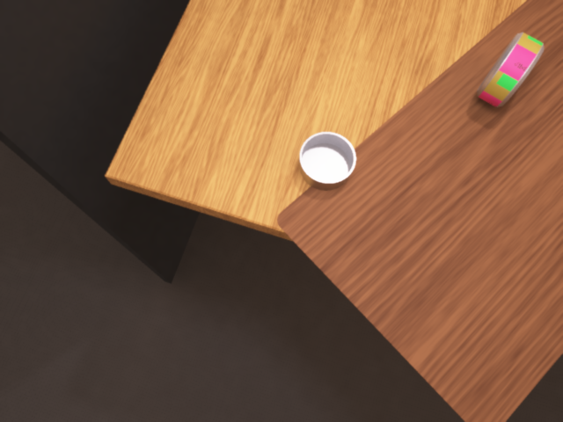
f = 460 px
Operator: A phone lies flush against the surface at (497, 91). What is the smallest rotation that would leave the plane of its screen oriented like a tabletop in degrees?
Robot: 81
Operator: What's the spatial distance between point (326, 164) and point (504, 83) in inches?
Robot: 8.8
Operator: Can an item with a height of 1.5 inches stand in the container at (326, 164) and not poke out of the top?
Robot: no
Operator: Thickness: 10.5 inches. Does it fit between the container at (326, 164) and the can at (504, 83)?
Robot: no
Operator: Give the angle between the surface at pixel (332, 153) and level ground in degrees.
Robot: 0
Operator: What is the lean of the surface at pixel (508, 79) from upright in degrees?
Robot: 36
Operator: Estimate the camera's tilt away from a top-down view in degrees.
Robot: 19
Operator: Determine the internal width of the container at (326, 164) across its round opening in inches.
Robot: 2.4
